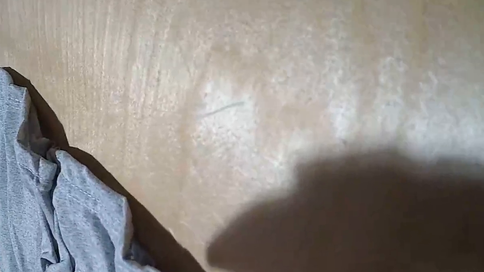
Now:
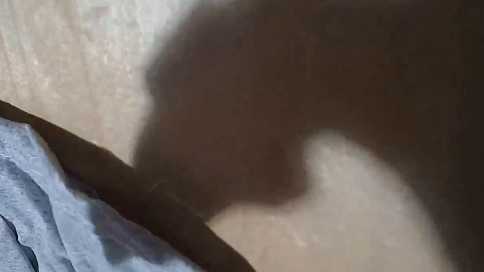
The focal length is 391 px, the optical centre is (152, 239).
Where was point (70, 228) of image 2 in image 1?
out of view
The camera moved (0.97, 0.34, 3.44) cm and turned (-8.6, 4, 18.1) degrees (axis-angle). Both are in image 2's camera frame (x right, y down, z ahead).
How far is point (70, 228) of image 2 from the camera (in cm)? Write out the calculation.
Same point in image 1: out of view, so can't triangulate
Depth by eye ≈ 15.2 cm
